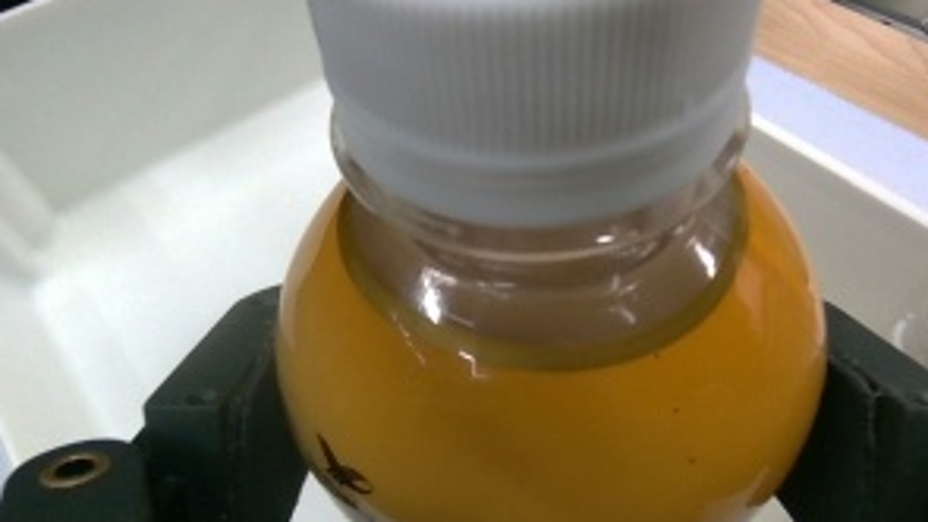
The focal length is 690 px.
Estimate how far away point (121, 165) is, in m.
0.290
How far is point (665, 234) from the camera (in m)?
0.063
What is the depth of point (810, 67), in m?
0.353
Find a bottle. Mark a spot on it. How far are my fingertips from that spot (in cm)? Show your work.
Where the fingertips would meet: pixel (543, 347), depth ≈ 11.2 cm
Bottle: pixel (552, 322), depth ≈ 6.2 cm
Ahead = object depth − fingertip depth = 6.2 − 11.2 = -5.0 cm
Right of the fingertips ≈ -0.3 cm
Down from the fingertips ≈ -0.5 cm
Straight-line distance = √(ahead² + right² + down²) = √((-5.0)² + (-0.3)² + (-0.5)²) = 5.0 cm
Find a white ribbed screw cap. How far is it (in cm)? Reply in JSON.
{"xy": [533, 51], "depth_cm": 4.6}
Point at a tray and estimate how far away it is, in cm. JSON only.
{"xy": [89, 143], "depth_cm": 27.6}
